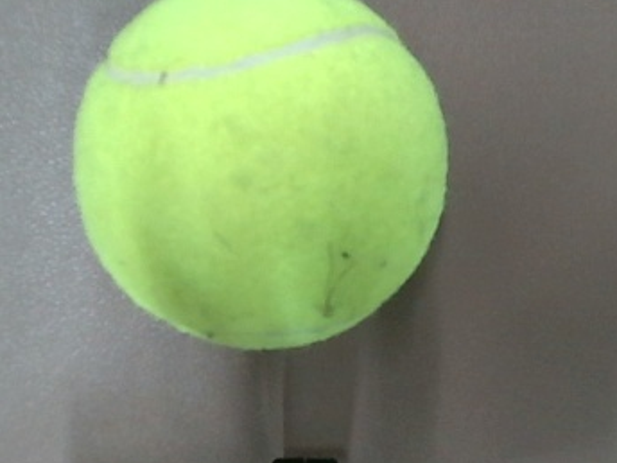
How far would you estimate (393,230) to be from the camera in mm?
117

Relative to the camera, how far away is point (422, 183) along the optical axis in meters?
0.119

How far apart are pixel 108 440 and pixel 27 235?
46 millimetres

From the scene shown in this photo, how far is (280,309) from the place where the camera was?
0.379 ft

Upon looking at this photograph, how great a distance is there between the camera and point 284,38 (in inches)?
4.30

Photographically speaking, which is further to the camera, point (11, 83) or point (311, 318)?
point (11, 83)

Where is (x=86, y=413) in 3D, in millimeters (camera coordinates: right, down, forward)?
(-46, 38, 147)

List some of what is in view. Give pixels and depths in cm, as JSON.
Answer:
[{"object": "fuzzy yellow-green tennis ball", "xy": [260, 157], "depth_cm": 10.8}]

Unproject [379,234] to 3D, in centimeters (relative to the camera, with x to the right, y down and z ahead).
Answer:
(1.2, 0.0, 11.6)

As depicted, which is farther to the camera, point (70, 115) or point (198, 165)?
point (70, 115)

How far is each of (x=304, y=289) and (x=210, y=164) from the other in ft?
0.083

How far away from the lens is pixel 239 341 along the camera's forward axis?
121 millimetres

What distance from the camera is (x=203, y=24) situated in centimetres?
11.1

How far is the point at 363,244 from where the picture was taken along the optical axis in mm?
115

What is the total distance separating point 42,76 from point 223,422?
0.080m

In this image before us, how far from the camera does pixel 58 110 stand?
0.468ft
